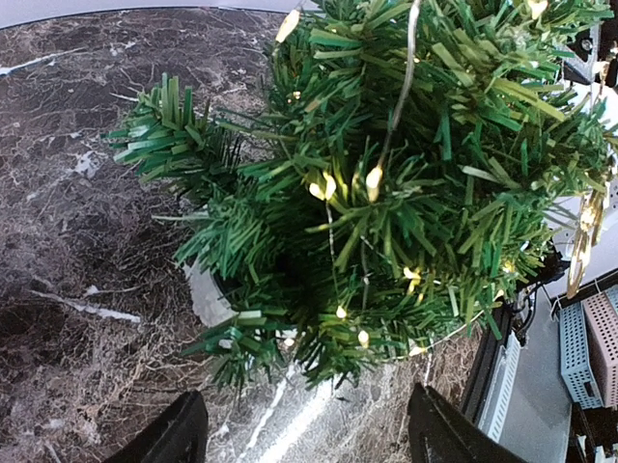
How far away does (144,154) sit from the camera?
0.372 feet

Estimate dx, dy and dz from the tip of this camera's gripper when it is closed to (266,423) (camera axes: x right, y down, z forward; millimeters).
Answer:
(-29, 95, 137)

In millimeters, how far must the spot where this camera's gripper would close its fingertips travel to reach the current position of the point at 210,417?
157

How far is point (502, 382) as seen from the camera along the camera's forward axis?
1.427 feet

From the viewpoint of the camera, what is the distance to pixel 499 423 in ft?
1.27

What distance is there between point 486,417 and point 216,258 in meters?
0.48

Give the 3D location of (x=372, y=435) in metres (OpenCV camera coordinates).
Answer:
(0.068, 0.194, 0.273)

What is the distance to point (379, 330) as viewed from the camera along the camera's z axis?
11.5 cm

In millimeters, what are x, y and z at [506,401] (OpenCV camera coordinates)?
(336, 276, 421)

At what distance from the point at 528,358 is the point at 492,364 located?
0.591 ft

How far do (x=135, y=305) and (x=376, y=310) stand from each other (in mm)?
182

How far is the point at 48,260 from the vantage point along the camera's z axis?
19.1 cm

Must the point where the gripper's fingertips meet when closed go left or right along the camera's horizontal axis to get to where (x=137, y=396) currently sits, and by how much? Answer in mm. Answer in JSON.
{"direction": "left", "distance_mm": 114}

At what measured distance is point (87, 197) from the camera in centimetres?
22.9

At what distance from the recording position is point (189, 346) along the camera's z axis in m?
0.23

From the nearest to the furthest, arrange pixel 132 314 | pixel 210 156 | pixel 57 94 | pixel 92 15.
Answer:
pixel 210 156 → pixel 132 314 → pixel 57 94 → pixel 92 15

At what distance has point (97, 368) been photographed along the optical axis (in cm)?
18.2

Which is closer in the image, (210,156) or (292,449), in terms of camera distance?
(210,156)

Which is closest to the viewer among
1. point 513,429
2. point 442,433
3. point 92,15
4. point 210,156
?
point 442,433

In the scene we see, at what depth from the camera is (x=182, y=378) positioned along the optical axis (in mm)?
213

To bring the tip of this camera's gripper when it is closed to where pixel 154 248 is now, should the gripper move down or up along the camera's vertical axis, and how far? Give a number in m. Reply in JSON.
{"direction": "up", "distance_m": 0.042}

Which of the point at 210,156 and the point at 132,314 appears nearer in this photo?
the point at 210,156

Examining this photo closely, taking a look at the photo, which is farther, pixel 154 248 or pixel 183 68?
pixel 183 68

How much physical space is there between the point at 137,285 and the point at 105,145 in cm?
13.5

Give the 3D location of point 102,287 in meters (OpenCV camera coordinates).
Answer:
(-0.144, 0.040, 0.209)

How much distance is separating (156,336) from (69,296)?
7.1cm

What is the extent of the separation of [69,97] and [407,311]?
340 millimetres
